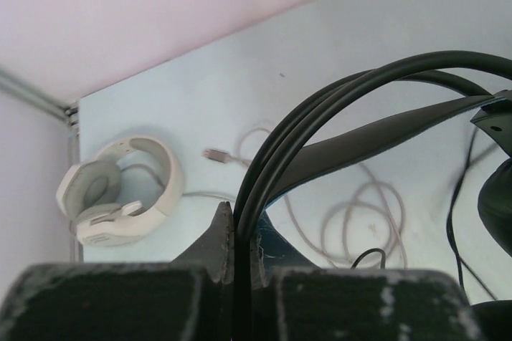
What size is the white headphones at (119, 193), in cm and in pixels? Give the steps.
Physical size ≈ 18.7 cm
Edge pixels: (74, 221), (177, 160)
Apparent size = √((177 − 74)² + (221 − 160)²) = 120 px
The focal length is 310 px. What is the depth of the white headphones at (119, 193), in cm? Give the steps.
Distance from the camera = focal length × physical size ÷ apparent size = 310 × 18.7 ÷ 120 = 48.3 cm
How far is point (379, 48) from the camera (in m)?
0.514
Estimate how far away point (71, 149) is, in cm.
70.2
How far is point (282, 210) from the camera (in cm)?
48.4
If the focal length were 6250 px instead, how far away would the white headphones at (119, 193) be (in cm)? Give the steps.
Distance from the camera = focal length × physical size ÷ apparent size = 6250 × 18.7 ÷ 120 = 974.0 cm
